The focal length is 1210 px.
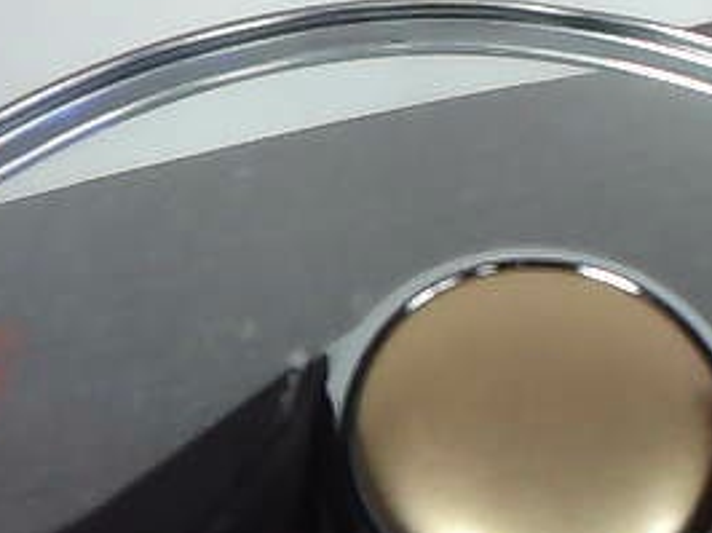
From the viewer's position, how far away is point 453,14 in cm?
21.8

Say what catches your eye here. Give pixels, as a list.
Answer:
- glass lid [469, 132]

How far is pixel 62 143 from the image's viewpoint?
21.5 cm

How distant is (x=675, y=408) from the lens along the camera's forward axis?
112mm

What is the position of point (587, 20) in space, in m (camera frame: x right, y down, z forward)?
(0.042, -0.045, 0.216)

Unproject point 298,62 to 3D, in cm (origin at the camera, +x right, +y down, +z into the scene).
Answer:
(-1.0, -3.7, 22.0)

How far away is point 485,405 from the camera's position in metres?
0.12

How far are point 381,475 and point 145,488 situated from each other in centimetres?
2.1

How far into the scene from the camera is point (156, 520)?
0.10 meters

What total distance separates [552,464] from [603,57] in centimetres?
12.4

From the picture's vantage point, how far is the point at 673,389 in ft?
0.37

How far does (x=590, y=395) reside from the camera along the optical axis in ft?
0.37

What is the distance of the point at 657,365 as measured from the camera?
115mm
